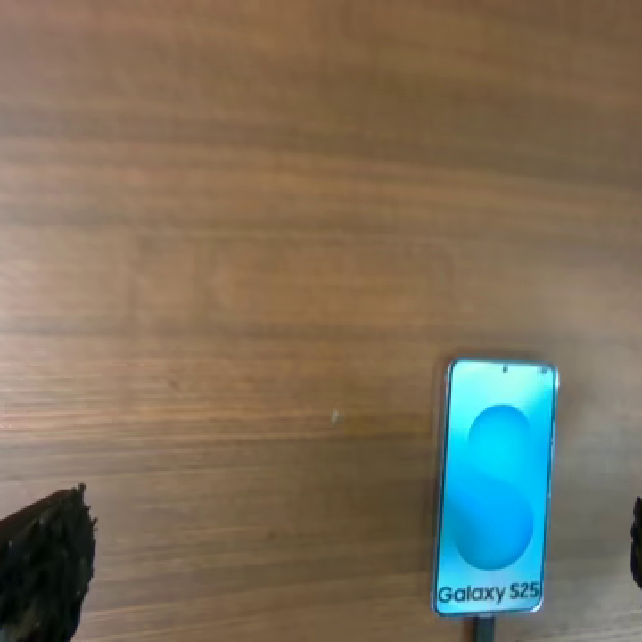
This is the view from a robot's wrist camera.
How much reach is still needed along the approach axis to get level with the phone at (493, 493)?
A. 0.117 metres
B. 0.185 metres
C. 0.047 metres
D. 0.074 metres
B
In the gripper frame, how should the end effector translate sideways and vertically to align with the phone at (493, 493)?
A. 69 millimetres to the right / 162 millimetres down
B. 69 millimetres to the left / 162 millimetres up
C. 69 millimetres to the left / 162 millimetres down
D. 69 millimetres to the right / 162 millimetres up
A
